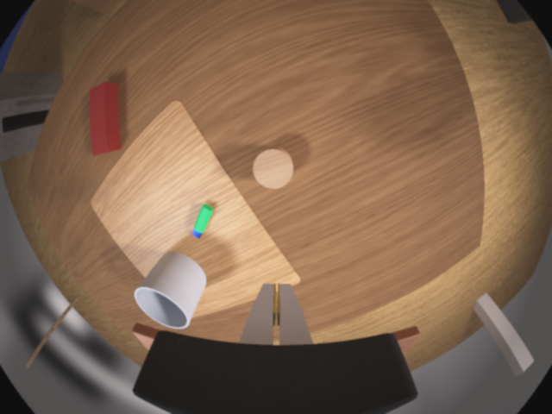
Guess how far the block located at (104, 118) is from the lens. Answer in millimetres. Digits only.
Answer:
166
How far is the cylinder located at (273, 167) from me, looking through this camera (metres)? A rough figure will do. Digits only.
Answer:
0.19
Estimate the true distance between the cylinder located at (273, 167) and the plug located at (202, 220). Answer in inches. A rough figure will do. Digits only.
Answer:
4
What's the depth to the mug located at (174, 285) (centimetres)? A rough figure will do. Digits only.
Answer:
22
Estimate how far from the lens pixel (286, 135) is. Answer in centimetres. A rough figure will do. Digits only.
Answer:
20
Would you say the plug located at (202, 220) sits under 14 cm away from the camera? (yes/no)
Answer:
no
